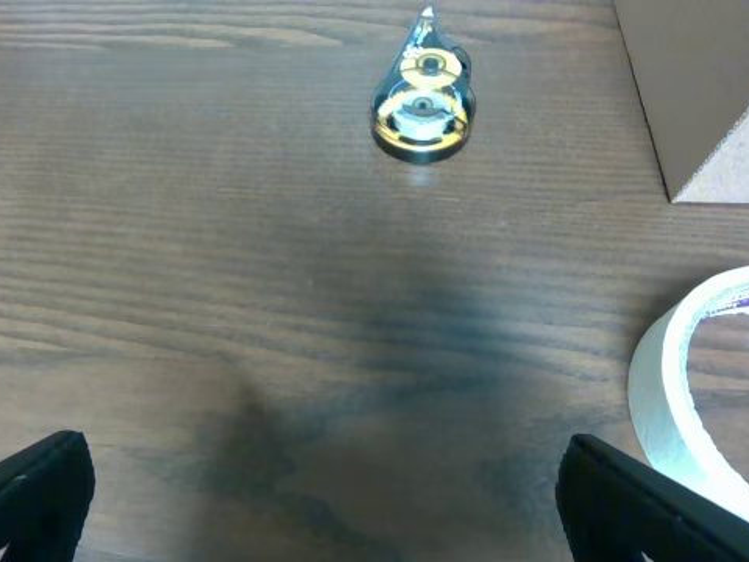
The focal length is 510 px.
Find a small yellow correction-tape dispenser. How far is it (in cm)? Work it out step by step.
Position in the image: (422, 99)
Edge pixels: (390, 68), (472, 116)
Size in pixels = sqrt((472 - 390)**2 + (116 - 68)**2) = 95 px
True size ~ 4.6 cm
Depth = focal length * true size / size in pixels = 510 * 4.6 / 95 = 24.7 cm
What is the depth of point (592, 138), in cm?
22.5
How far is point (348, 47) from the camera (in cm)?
26.8
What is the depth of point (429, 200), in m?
0.217
